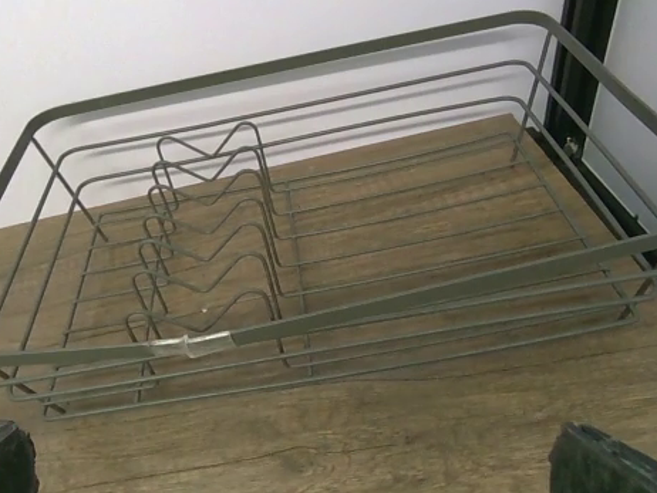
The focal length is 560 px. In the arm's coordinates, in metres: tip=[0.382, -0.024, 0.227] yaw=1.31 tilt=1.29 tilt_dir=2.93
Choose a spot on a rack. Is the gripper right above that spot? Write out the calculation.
Rack: pixel (425, 249)
Where the gripper would land: below the image
Offset right in the image: about 0.067 m
Offset up in the image: about 0.269 m
Image right, in the arm's axes = (cos(yaw), sin(yaw)) = (cos(1.31), sin(1.31)) = (0.258, 0.966)
Image up, in the arm's axes = (-sin(yaw), cos(yaw)) = (-0.966, 0.258)
Move = offset right * image right + offset up * image up = 0.067 * (0.258, 0.966) + 0.269 * (-0.966, 0.258) = (-0.243, 0.134) m
New position = tip + move = (0.382, -0.024) + (-0.243, 0.134) = (0.139, 0.110) m
Length of the move = sqrt((-0.243)^2 + 0.134^2) = 0.277 m
Lined up (within 0.02 m)? 0.277 >= 0.02, so no
